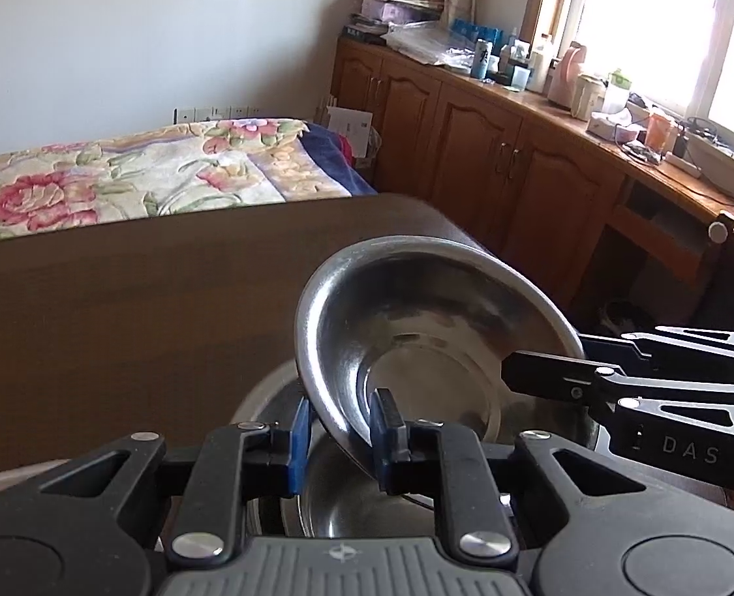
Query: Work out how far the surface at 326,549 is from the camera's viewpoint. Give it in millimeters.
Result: Approximately 61 mm
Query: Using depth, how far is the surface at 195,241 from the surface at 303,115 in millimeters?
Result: Approximately 1966 mm
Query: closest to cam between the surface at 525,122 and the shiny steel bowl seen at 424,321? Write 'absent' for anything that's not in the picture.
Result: The shiny steel bowl seen at 424,321
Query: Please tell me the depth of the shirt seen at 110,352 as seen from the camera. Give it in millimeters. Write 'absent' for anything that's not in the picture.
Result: absent
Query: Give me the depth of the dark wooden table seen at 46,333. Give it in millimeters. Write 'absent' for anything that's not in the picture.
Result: Approximately 277 mm
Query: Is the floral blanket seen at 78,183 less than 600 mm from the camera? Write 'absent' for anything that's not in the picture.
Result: No
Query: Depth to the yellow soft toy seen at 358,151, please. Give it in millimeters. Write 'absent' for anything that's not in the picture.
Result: absent
